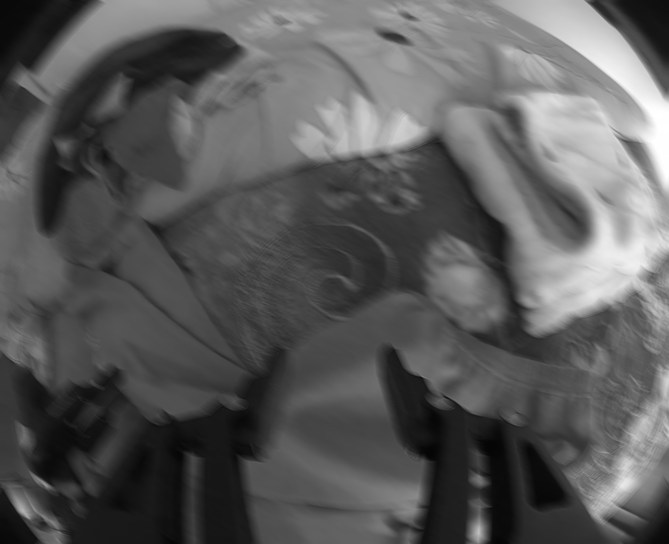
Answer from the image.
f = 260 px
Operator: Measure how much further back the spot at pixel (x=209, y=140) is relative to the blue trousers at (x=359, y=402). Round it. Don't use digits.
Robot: two inches
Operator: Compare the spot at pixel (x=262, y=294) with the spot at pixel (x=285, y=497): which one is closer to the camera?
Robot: the spot at pixel (x=285, y=497)
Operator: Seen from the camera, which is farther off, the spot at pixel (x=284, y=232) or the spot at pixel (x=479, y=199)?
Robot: the spot at pixel (x=284, y=232)
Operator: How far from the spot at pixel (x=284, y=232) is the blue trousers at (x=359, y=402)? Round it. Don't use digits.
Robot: six inches
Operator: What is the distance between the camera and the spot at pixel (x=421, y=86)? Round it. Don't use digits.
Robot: eight inches
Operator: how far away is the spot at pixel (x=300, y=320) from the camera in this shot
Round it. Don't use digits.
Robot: eight inches
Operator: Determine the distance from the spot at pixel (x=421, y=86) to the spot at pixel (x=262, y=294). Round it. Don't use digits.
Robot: ten inches
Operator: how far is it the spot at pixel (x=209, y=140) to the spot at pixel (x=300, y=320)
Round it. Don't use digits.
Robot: nine inches
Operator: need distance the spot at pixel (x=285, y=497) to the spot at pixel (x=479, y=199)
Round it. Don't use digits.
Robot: eleven inches
